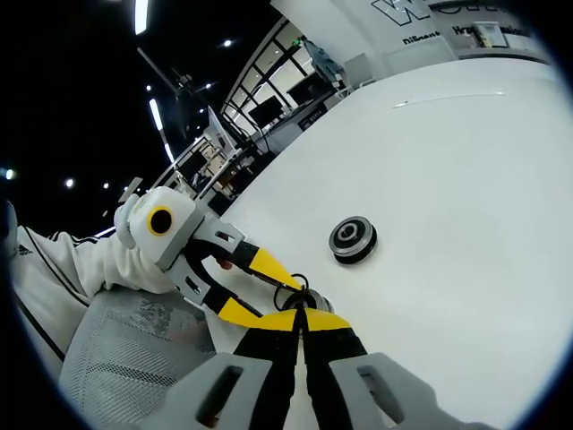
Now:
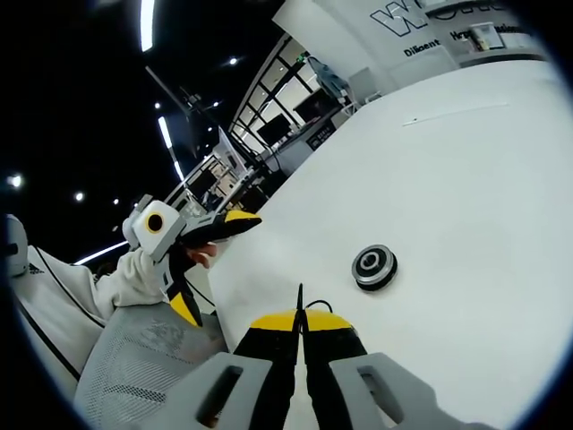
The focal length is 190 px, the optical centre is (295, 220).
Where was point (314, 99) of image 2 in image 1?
[308, 83]
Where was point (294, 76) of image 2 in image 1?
[289, 59]
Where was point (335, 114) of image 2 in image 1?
[328, 97]
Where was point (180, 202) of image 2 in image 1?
[170, 185]
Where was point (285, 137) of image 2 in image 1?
[276, 119]
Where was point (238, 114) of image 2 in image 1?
[231, 96]
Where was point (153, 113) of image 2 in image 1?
[144, 96]
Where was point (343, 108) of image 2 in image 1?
[336, 92]
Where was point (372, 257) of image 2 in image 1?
[351, 228]
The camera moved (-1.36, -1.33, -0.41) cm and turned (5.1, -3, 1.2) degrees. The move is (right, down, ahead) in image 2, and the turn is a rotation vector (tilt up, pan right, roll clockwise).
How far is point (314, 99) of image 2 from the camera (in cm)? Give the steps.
In image 1: (308, 83)
Lens distortion: too large to triangulate
Depth by eye ≈ 286.0 cm
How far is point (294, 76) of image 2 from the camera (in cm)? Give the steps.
In image 1: (289, 59)
Lens distortion: too large to triangulate
Depth by eye ≈ 297.6 cm
